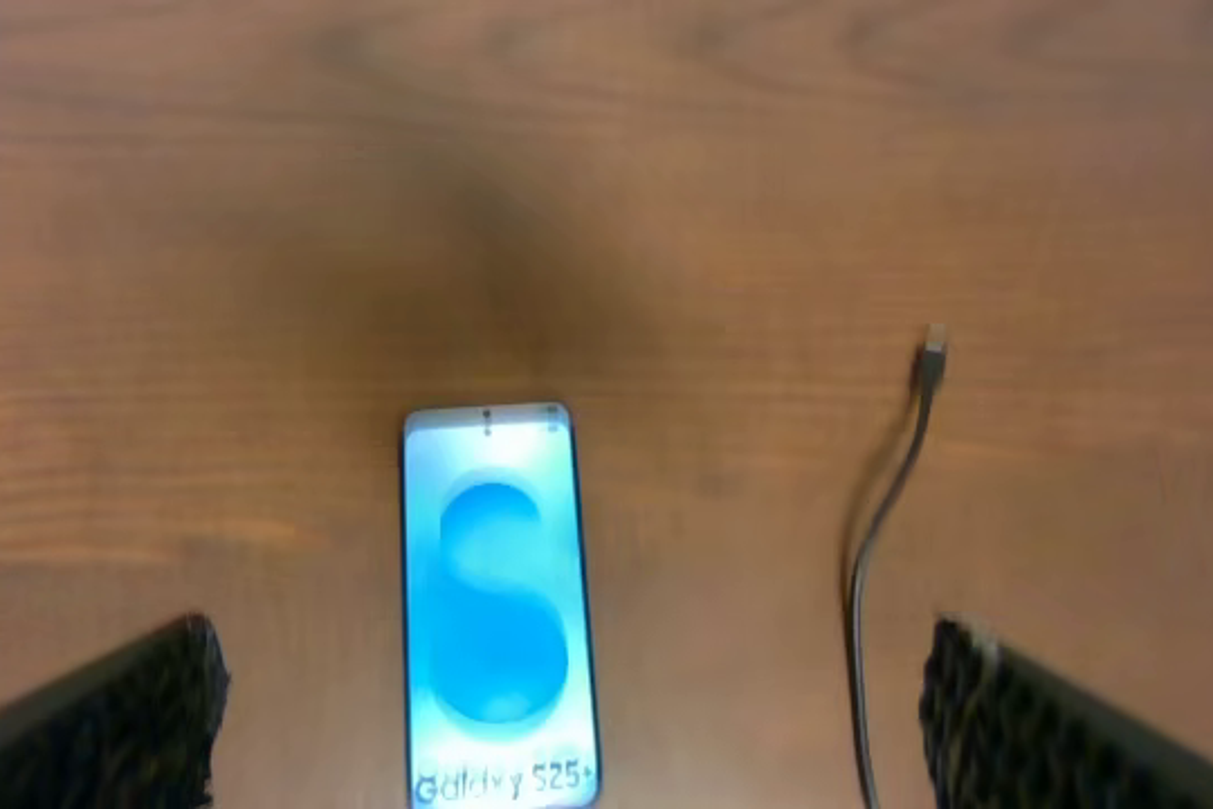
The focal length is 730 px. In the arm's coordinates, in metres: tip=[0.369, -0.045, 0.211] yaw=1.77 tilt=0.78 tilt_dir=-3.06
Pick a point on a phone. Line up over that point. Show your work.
Phone: at (504, 749)
Spot straight below the gripper: (523, 650)
Gap right in the picture ≈ -0.005 m
Gap up in the picture ≈ -0.037 m
Picture right, in the arm's axes = (cos(yaw), sin(yaw)) = (cos(1.77), sin(1.77)) = (-0.198, 0.980)
Picture up, in the arm's axes = (-sin(yaw), cos(yaw)) = (-0.980, -0.198)
Move = gap right × picture right + gap up × picture up = -0.005 × (-0.198, 0.980) + (-0.037) × (-0.980, -0.198) = (0.037, 0.002) m
Target = tip + move = (0.369, -0.045) + (0.037, 0.002) = (0.406, -0.043) m
Distance to move = √(0.037² + 0.002²) = 0.037 m
Lined up before moving (within 0.02 m)? 0.037 ≥ 0.02, so no
